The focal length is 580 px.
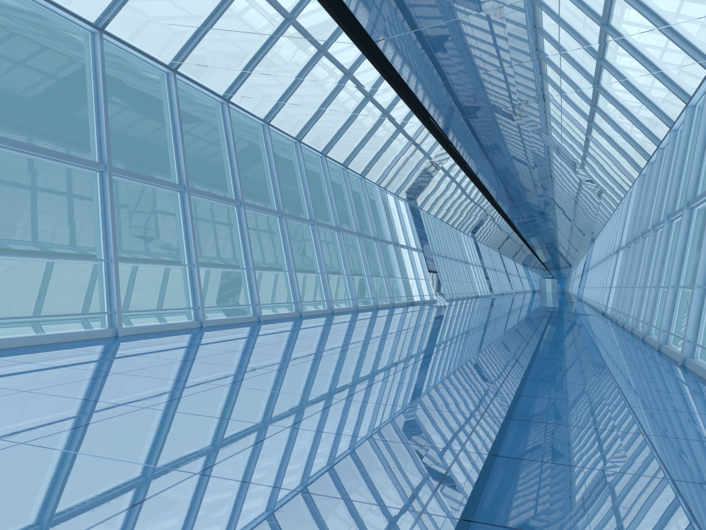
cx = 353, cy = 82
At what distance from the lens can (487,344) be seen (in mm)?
8688

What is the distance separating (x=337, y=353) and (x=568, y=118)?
6.85 metres

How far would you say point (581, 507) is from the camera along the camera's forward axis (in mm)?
2388

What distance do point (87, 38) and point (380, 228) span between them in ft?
103

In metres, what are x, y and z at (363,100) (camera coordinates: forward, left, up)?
(9.91, -0.18, -0.30)

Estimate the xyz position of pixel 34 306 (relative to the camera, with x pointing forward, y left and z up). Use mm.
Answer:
(43809, 23880, -16730)

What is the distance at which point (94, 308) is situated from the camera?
41.7 m

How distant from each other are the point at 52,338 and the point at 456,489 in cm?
580

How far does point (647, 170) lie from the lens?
673 inches

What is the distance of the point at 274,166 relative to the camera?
1436cm

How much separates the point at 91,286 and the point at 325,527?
4646 cm

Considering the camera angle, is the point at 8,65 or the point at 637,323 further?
the point at 8,65

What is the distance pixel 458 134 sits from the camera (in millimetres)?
11426

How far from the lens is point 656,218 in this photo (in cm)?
1311

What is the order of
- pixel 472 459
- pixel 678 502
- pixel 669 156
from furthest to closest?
pixel 669 156 → pixel 472 459 → pixel 678 502

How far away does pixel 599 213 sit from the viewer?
2125cm

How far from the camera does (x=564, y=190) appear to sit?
65.0 feet

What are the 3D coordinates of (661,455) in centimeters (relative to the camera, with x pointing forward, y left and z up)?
(321, -170, -205)

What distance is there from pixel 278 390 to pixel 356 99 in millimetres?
5870

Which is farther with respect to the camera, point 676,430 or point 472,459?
point 676,430

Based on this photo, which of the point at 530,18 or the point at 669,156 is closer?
the point at 530,18

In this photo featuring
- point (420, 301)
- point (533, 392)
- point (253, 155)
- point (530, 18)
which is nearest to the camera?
point (533, 392)

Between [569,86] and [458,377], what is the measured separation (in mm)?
5577
